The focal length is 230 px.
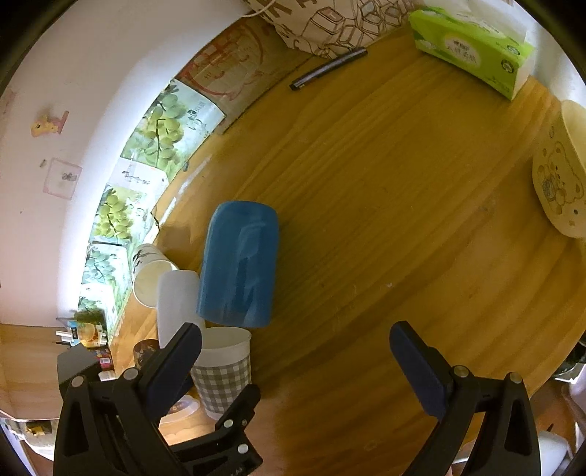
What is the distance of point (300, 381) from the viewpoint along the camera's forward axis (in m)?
0.19

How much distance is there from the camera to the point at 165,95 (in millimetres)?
228

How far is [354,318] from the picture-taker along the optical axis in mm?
173

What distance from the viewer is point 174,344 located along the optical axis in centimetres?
8.4

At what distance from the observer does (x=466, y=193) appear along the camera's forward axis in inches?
5.42

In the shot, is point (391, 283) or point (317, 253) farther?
point (317, 253)

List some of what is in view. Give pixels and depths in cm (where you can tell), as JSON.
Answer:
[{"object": "checked cup", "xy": [223, 370], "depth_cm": 16.7}, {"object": "pen", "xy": [327, 67], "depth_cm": 20.0}, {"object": "cream mug", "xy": [560, 175]}, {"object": "blue cup", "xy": [240, 264], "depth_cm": 16.8}, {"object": "green tissue box", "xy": [472, 48]}, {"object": "printed bag", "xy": [329, 22]}]

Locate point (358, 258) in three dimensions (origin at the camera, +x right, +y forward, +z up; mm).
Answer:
(49, 177, 1)

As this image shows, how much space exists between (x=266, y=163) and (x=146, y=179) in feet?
0.87

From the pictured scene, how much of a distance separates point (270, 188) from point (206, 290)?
0.12 meters

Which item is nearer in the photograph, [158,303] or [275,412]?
[275,412]

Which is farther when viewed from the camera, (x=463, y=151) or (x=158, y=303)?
(x=158, y=303)

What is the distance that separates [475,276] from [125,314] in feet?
1.95

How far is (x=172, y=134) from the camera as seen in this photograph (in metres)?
0.29

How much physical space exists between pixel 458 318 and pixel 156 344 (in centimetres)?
36.7

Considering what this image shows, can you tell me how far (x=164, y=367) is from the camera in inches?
2.82

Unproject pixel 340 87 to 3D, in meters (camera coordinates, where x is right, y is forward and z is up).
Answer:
(0.050, 0.198, 0.194)

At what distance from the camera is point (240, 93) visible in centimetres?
27.5
